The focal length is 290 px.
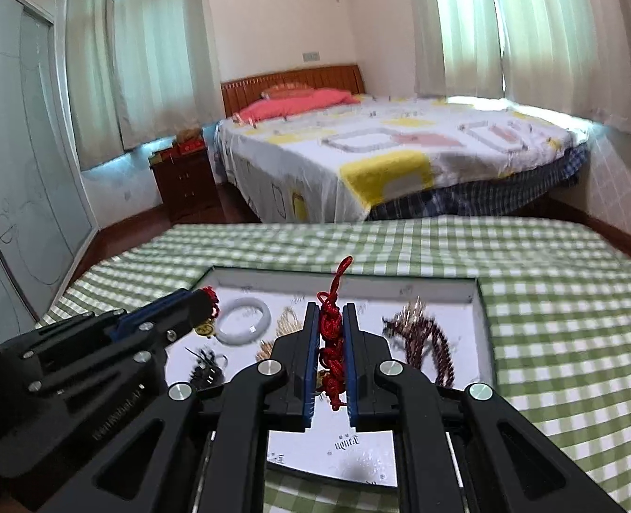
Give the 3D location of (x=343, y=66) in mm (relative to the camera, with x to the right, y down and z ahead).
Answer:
(257, -1853, 2383)

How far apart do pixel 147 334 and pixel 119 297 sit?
1.315ft

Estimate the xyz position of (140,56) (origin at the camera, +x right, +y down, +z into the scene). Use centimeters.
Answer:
(-145.8, -157.2, 158.9)

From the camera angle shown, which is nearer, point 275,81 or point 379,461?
point 379,461

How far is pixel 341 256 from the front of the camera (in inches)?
16.37

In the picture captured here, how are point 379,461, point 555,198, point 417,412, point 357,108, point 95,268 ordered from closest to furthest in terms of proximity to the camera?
point 417,412, point 379,461, point 95,268, point 555,198, point 357,108

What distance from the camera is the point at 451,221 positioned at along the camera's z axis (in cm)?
44.8

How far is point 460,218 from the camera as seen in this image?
449 mm

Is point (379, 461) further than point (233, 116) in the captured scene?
No

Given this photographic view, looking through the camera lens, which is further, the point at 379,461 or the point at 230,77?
the point at 230,77

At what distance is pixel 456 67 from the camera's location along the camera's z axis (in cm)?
139.2

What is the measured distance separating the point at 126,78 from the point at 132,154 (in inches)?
25.94

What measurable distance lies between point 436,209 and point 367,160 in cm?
19.3

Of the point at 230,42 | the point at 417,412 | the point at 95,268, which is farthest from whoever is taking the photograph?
the point at 230,42

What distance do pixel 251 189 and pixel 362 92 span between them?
1.952 metres

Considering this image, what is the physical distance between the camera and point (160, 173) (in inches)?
73.26

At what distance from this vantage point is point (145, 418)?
0.057 m

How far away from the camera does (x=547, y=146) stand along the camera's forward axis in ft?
2.615

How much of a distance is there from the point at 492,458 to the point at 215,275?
38.0 cm

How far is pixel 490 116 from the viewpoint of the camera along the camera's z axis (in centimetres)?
102.1

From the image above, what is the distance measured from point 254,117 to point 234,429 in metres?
2.113

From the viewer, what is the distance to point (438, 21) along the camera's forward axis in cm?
130.2

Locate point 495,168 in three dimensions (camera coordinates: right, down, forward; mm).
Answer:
(503, -242, 671)
